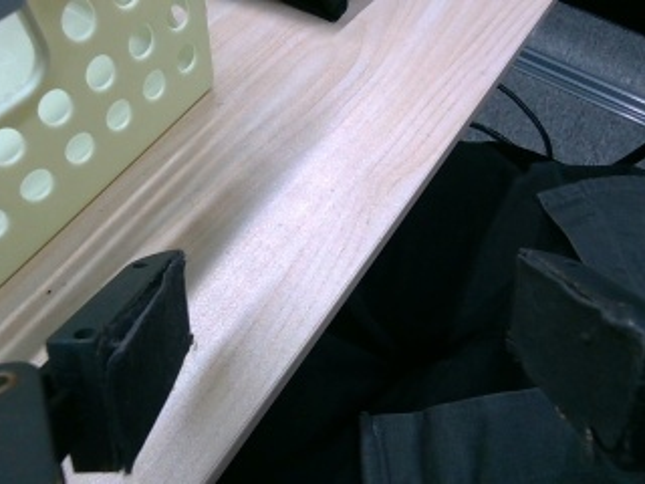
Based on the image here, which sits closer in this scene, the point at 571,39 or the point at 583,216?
the point at 583,216

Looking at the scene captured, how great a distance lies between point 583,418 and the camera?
0.07 metres

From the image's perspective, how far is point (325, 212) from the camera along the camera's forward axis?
142 mm

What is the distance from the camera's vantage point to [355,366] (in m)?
0.24

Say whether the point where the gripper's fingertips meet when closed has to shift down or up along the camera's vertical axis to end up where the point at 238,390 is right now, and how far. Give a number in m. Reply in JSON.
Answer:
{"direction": "down", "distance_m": 0.031}

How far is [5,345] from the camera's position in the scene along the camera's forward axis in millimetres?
115

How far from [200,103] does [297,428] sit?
0.15m

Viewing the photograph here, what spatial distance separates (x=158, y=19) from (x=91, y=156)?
4.4cm

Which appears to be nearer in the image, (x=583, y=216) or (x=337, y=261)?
(x=337, y=261)

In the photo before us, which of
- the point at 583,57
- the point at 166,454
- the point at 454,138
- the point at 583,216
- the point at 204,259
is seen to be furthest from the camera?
the point at 583,57

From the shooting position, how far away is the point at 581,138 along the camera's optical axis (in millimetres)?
1155

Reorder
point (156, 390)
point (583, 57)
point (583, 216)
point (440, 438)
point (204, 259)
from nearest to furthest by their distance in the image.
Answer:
point (156, 390)
point (204, 259)
point (440, 438)
point (583, 216)
point (583, 57)

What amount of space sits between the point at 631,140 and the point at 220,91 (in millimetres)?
1331

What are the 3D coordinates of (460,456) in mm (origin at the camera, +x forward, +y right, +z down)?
(192, 60, 94)

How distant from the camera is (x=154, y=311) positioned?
0.08 metres

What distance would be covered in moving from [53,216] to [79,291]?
23 mm

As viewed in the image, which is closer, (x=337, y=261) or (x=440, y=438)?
(x=337, y=261)

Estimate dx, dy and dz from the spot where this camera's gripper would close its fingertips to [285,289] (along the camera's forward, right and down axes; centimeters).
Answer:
(1.5, -1.9, 0.6)

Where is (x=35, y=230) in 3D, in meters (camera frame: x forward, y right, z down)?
(0.122, -0.082, -0.003)

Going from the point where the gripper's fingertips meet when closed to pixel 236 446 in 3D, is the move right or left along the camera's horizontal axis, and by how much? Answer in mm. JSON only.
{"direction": "left", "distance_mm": 29}

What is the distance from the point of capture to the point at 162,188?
0.14 m

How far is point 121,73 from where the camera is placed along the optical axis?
0.398 feet

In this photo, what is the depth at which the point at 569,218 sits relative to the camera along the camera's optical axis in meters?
0.26

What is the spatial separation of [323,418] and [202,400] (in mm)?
115

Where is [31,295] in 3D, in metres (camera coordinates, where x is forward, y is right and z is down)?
(0.122, -0.083, 0.015)

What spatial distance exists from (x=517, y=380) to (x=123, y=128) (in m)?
0.20

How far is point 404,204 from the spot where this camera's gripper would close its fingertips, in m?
0.04
